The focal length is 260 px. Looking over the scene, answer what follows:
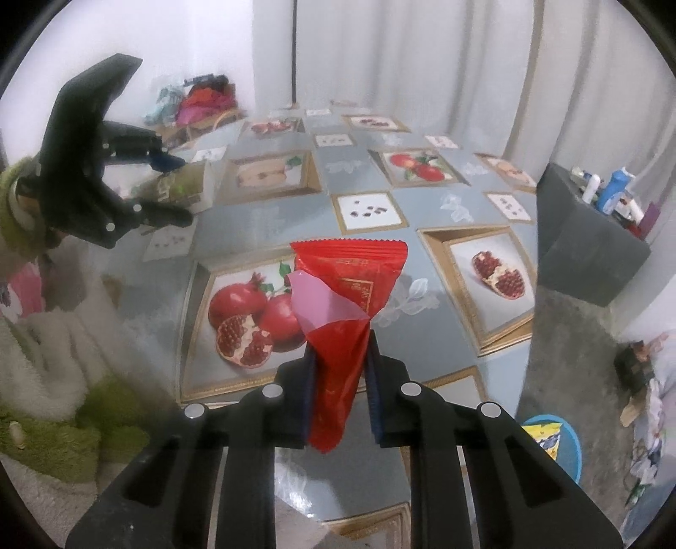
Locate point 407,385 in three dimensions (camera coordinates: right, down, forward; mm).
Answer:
(22, 36, 79)

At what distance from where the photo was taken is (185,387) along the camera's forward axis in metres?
0.145

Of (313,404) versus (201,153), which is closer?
(313,404)

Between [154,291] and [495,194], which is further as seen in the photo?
[495,194]

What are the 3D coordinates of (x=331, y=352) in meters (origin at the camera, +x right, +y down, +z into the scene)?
(-0.004, 0.030, 0.101)

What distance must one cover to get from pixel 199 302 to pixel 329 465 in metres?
0.158

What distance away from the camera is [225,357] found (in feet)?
0.541

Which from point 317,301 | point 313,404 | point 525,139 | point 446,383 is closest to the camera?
point 313,404

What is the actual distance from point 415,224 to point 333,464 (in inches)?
9.05

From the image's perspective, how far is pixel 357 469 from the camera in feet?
0.405

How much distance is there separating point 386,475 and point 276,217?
0.248 metres

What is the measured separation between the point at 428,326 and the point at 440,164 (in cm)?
28.7

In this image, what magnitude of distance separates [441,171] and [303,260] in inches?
12.70

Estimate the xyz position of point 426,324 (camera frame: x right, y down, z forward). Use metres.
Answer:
(0.064, 0.035, 0.186)

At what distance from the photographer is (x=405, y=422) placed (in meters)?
0.067

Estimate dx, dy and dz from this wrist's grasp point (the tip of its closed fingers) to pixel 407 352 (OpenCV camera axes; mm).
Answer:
(44, 16, 42)

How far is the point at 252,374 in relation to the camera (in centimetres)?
16.0

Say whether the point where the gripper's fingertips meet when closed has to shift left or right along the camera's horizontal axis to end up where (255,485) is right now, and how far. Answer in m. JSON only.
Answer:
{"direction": "left", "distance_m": 0.020}

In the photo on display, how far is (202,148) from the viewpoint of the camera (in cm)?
38.8

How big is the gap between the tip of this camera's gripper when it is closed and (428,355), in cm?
7.4

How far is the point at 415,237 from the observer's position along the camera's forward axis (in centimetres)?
24.8

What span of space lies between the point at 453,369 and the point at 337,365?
105mm

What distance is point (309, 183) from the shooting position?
0.997 ft

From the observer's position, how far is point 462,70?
0.688 meters

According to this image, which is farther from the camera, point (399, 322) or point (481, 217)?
point (481, 217)

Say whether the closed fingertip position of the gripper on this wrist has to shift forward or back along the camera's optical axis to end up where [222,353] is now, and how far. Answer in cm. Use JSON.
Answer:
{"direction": "forward", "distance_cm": 3.7}

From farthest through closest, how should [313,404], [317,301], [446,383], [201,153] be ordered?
[201,153], [446,383], [317,301], [313,404]
